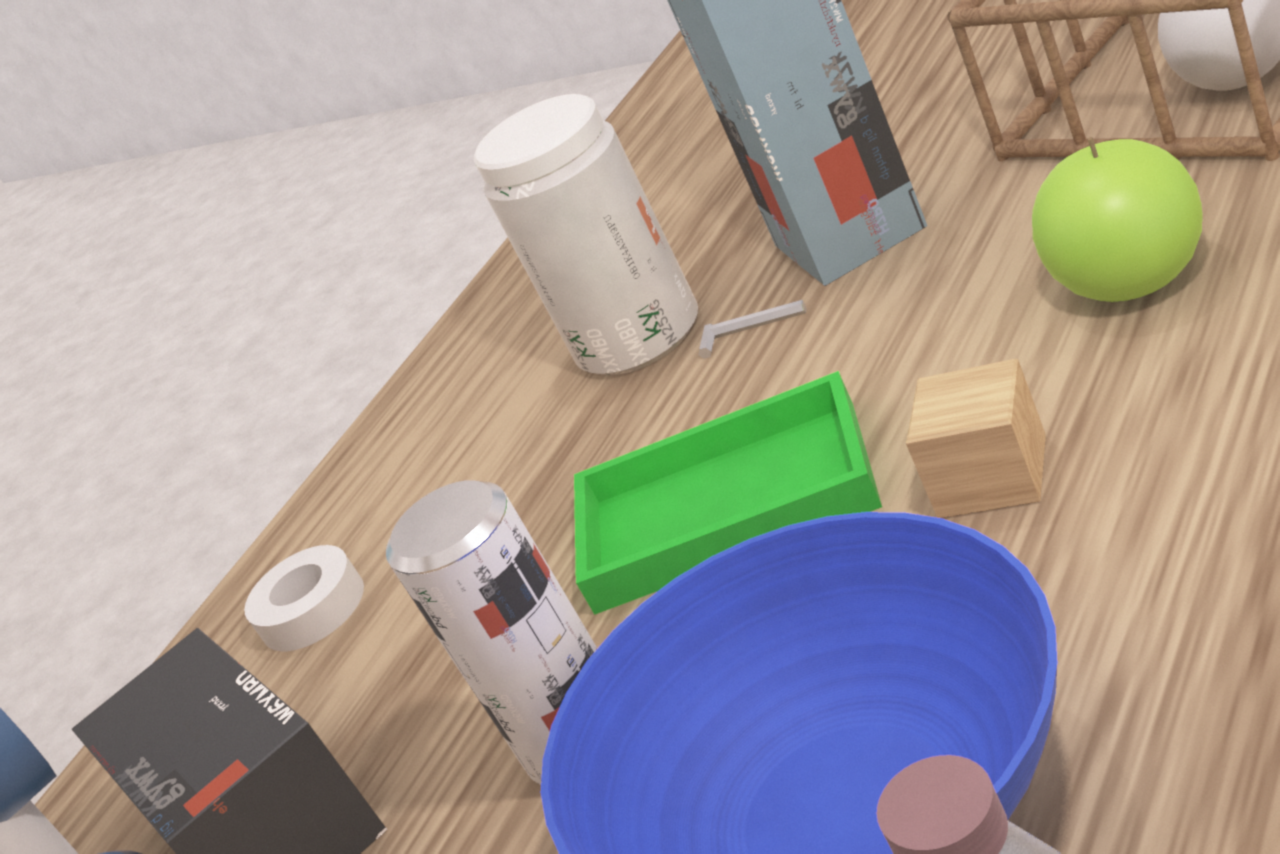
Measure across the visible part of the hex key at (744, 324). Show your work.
Physical span ≈ 5.9 cm
Edges: (700, 344), (796, 301)
Span in the image = √((796 − 700)² + (344 − 301)²) = 105 px
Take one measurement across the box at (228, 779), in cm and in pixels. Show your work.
Physical span ≈ 7.2 cm
Edges: (161, 836), (302, 718)
Span in the image = √((302 − 161)² + (836 − 718)²) = 184 px
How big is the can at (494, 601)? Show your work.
Physical span ≈ 10.0 cm
Edges: (425, 496), (561, 702)
Span in the image = √((561 − 425)² + (702 − 496)²) = 247 px
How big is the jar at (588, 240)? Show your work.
Physical span ≈ 15.9 cm
Edges: (523, 109), (650, 363)
Span in the image = √((650 − 523)² + (363 − 109)²) = 284 px
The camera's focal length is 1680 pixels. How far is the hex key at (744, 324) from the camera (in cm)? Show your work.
Distance = focal length × physical span / span in the image = 1680 × 5.9 / 105 = 94.4 cm
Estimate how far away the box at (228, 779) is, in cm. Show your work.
Distance = focal length × physical span / span in the image = 1680 × 7.2 / 184 = 65.7 cm
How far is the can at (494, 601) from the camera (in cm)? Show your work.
Distance = focal length × physical span / span in the image = 1680 × 10.0 / 247 = 68.0 cm
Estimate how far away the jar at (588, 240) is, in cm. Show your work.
Distance = focal length × physical span / span in the image = 1680 × 15.9 / 284 = 94.1 cm
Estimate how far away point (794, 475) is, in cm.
81.7
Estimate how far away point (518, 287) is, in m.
1.124
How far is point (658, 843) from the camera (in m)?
0.635
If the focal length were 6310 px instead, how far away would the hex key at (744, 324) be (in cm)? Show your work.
Distance = focal length × physical span / span in the image = 6310 × 5.9 / 105 = 354.6 cm
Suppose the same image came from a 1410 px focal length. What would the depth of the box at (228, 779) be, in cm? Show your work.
Distance = focal length × physical span / span in the image = 1410 × 7.2 / 184 = 55.2 cm
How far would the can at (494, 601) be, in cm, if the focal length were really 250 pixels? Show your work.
Distance = focal length × physical span / span in the image = 250 × 10.0 / 247 = 10.1 cm
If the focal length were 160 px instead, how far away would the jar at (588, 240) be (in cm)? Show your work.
Distance = focal length × physical span / span in the image = 160 × 15.9 / 284 = 9.0 cm
